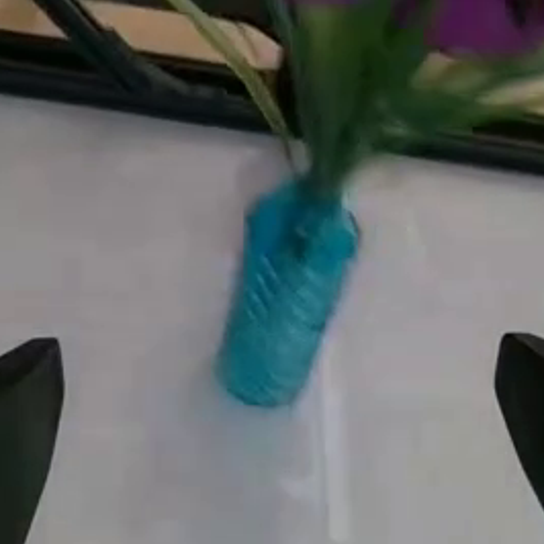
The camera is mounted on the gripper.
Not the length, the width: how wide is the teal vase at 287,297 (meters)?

0.049 meters

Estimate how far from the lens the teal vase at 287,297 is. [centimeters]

30.9 centimeters

